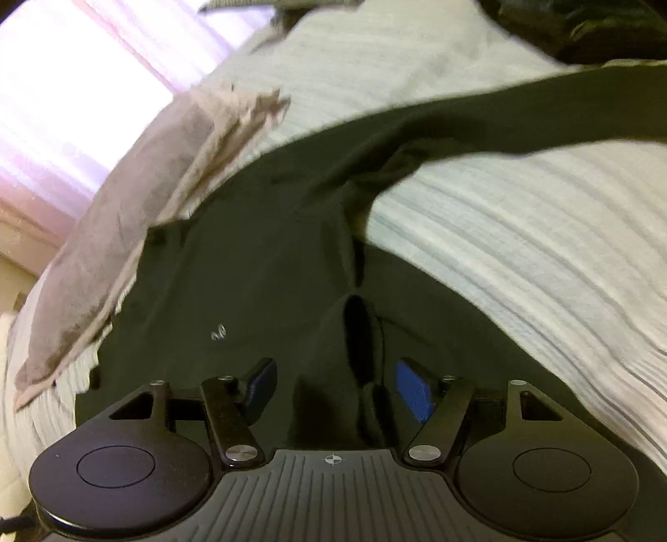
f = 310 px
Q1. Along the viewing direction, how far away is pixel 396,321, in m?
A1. approximately 0.178 meters

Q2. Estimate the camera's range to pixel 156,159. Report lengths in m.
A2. approximately 0.410 meters

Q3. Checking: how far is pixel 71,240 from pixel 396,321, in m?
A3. approximately 0.690 meters

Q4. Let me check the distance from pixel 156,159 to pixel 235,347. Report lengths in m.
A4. approximately 0.368 meters

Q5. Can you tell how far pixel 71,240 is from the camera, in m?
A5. approximately 0.507 meters

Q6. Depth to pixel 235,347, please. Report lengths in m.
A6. approximately 0.233 meters

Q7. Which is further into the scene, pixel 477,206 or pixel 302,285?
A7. pixel 302,285

